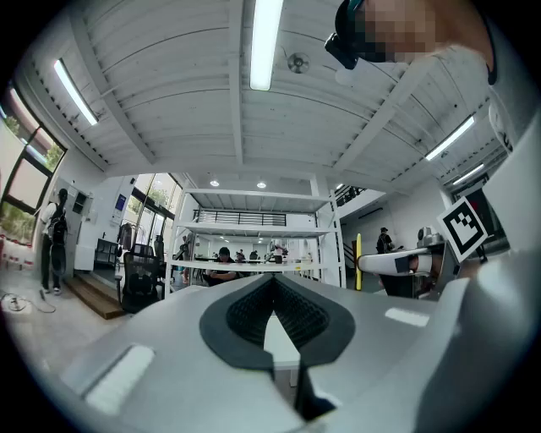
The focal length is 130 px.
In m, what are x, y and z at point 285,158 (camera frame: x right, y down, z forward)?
(0.233, -1.056, 2.234)

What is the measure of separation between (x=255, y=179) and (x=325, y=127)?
393.7 centimetres

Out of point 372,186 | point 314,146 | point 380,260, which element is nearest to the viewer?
point 380,260

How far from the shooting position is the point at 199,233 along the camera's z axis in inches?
67.43

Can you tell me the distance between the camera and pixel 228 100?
1205mm

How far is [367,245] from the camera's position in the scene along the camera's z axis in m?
4.462

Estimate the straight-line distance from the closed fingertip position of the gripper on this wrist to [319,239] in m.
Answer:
1.980

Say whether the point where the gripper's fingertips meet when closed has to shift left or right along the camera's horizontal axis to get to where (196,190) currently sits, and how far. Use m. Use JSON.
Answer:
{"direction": "left", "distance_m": 0.886}

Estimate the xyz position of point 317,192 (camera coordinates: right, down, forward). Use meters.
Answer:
(0.788, -0.409, 2.157)

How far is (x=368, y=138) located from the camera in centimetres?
152.2

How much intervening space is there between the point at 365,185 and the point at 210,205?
3.265 m

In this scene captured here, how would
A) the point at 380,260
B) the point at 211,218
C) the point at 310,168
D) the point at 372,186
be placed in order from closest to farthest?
1. the point at 380,260
2. the point at 310,168
3. the point at 372,186
4. the point at 211,218

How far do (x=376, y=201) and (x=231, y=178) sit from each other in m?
5.934

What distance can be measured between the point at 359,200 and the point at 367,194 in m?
0.369

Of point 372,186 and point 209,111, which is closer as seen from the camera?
point 209,111

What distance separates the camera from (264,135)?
1.765 metres

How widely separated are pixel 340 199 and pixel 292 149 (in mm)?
4566

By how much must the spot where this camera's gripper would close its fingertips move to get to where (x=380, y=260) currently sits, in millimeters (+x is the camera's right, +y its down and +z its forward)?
(148, 11, 36)

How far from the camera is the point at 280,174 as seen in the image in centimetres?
231.0

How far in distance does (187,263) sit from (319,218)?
192.4 centimetres

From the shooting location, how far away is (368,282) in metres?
2.867

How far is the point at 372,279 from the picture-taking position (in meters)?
2.945

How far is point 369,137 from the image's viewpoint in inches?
59.27

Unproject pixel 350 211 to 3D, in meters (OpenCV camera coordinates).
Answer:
(3.126, -0.183, 4.670)

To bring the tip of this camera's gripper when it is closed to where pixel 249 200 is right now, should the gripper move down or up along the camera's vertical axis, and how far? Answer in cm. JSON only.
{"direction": "up", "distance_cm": 25.6}

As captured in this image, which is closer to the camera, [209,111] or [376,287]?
[209,111]

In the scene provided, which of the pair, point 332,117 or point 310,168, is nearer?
point 332,117
